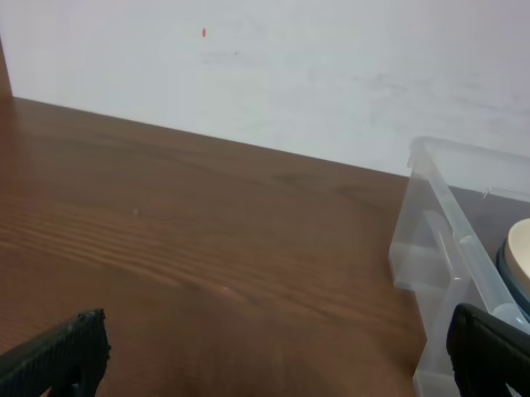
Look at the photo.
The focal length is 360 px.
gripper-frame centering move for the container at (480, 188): Right by 0.224 m, then down by 0.084 m.
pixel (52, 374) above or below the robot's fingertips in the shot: Below.
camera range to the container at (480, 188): 0.380 m.
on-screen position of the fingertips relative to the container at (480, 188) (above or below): Below.
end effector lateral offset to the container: Right by 0.224 m.
